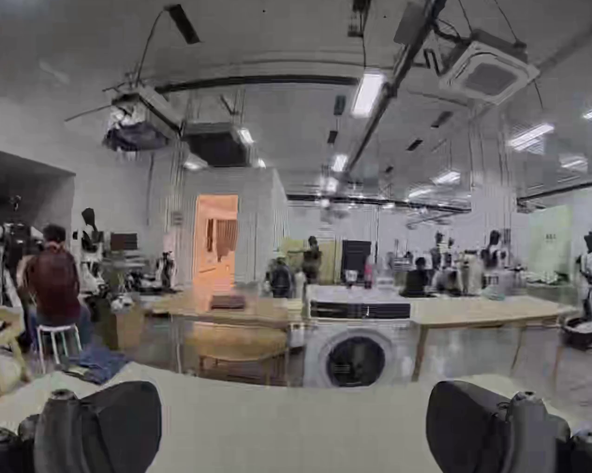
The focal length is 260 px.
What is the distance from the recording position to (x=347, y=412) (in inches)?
30.28

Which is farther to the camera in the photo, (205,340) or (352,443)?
(205,340)

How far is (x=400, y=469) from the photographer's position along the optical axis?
0.468m

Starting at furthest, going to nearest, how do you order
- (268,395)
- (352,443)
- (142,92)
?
(142,92) > (268,395) > (352,443)

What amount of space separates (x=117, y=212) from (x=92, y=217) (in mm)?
2054

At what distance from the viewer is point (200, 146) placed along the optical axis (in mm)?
5266

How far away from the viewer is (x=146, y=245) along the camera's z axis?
5560mm

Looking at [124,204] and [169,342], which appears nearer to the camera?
[169,342]

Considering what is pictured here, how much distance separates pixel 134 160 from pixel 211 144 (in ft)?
6.637

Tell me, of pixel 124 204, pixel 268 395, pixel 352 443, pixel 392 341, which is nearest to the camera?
pixel 352 443

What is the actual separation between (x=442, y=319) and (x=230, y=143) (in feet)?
16.958

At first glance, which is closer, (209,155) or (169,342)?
(169,342)

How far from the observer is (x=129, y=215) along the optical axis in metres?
5.214

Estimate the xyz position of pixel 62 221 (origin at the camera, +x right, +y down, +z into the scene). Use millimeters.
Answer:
(-4180, -365, 3557)

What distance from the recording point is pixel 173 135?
5.760 meters

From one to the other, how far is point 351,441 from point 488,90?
13.022 ft

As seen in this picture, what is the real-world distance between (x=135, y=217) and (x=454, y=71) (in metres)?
6.496

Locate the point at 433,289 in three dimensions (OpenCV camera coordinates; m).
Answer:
(2.627, 0.968, 4.577)

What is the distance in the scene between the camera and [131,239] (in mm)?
4990

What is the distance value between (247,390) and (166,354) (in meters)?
1.879

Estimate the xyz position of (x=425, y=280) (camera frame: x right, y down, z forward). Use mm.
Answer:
(2400, 777, 4490)

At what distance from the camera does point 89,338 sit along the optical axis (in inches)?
71.16

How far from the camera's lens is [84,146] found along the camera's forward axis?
151.17 inches
